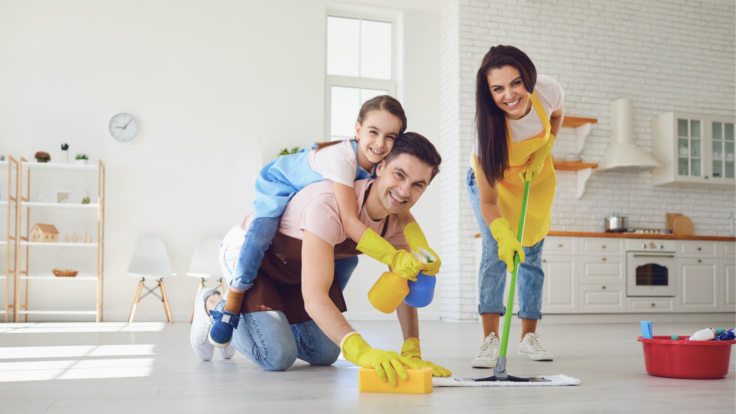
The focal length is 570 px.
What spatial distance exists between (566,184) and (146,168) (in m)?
4.07

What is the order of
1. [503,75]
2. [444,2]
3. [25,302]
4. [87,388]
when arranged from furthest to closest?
[444,2] → [25,302] → [503,75] → [87,388]

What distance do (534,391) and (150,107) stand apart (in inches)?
185

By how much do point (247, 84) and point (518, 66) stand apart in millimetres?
3973

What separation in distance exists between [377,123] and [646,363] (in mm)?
1224

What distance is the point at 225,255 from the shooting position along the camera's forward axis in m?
2.31

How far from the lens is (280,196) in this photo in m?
2.06

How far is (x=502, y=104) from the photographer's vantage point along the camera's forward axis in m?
2.07

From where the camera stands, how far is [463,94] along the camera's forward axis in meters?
5.45

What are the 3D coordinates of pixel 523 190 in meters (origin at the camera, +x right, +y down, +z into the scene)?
(0.64, -0.07, 2.35)

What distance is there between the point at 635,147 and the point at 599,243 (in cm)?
119

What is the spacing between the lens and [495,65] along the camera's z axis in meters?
2.02

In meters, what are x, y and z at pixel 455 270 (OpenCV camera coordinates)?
(0.82, 0.60, 5.36)

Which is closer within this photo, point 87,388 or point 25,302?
point 87,388

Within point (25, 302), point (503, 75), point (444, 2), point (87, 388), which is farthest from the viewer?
point (444, 2)

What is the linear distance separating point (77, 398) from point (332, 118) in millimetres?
4610

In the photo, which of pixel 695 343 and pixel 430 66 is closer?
pixel 695 343

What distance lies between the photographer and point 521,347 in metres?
2.40

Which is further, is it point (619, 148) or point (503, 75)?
point (619, 148)

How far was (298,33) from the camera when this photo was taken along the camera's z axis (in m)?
5.68

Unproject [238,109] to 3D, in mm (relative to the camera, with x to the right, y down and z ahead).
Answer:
(-1245, -936, 5492)

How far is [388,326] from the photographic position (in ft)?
14.8

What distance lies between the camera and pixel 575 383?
167cm
